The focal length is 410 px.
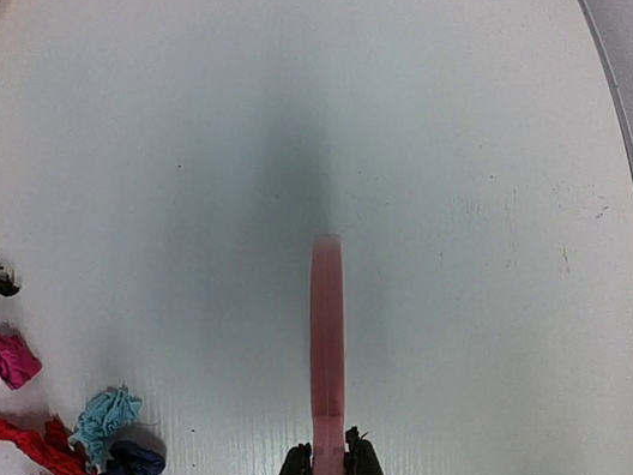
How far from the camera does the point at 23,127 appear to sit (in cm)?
25.3

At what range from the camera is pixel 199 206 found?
0.251 meters

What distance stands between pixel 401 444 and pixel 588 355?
0.511 ft

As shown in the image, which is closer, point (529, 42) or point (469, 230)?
point (469, 230)

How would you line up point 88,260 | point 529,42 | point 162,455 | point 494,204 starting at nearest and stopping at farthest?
1. point 162,455
2. point 88,260
3. point 494,204
4. point 529,42

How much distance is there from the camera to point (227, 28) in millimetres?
280

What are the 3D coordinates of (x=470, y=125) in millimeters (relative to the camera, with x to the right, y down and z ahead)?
(111, -82, 278)

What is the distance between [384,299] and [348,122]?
119 millimetres

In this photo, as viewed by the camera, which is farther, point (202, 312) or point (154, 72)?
point (154, 72)

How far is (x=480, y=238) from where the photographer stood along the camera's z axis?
0.261 m

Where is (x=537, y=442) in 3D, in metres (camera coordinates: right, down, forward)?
(0.155, 0.143, 0.235)

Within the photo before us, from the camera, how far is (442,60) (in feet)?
0.944

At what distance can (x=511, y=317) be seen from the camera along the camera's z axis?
25.2 centimetres

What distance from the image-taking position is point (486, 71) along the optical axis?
289mm

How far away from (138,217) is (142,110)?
0.077 m

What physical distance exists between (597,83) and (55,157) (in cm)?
45.5

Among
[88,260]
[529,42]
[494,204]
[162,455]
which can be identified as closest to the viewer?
[162,455]

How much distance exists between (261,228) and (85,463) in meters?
0.192

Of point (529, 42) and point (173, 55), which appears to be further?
point (529, 42)

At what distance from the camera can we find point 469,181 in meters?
0.268

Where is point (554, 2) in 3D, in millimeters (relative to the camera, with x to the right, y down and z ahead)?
(234, -237, 318)

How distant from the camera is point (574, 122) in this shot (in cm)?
28.9

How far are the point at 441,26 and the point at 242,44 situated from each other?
15.9 cm
